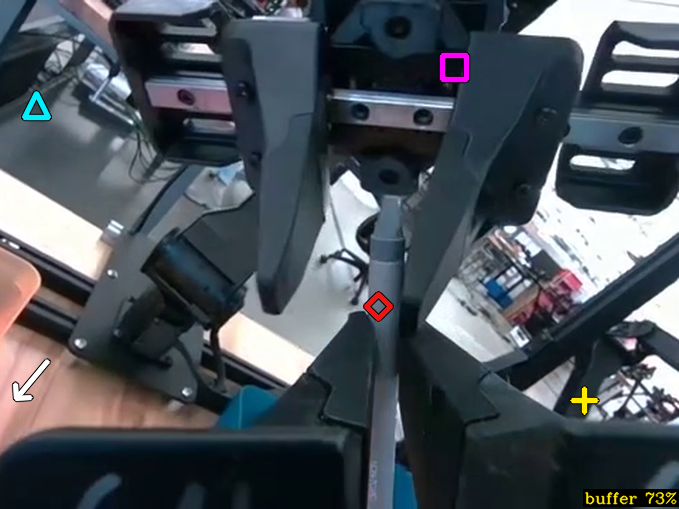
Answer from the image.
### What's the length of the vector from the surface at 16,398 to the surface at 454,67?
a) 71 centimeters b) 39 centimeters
b

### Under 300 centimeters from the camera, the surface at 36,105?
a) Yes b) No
a

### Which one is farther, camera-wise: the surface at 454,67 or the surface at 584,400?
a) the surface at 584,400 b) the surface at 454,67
a

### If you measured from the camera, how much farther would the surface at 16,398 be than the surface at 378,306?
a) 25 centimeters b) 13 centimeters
a

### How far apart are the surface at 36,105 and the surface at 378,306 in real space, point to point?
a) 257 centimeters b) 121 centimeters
a

